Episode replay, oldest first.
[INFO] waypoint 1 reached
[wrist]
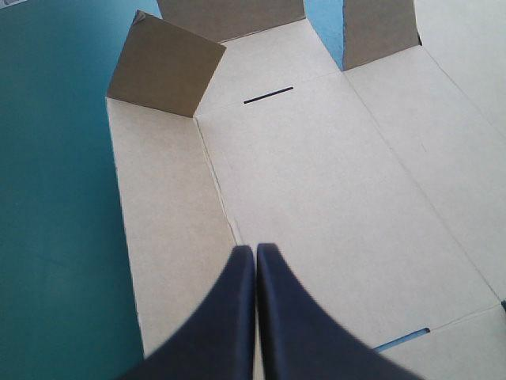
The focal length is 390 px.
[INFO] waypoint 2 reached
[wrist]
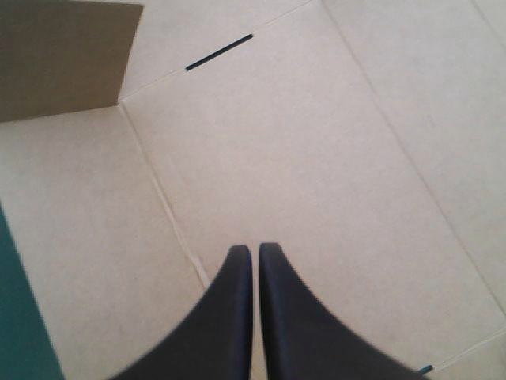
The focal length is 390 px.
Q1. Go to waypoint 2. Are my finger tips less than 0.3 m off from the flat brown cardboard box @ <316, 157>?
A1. Yes

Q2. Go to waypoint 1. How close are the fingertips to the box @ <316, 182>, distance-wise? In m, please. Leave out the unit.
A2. 0.269

